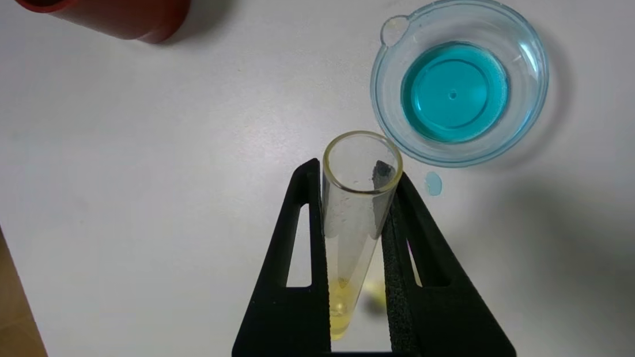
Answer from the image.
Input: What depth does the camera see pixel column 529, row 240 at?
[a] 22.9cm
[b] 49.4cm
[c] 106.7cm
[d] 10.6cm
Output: [a] 22.9cm
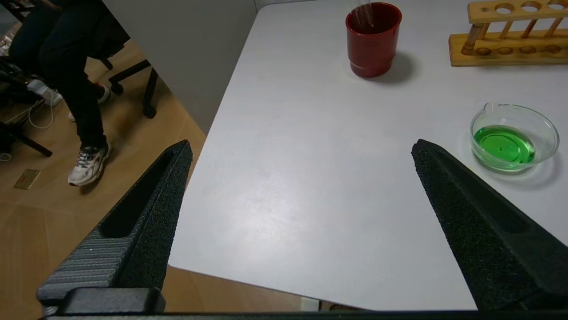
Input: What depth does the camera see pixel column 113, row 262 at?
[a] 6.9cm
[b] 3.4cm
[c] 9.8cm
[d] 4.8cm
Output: [a] 6.9cm
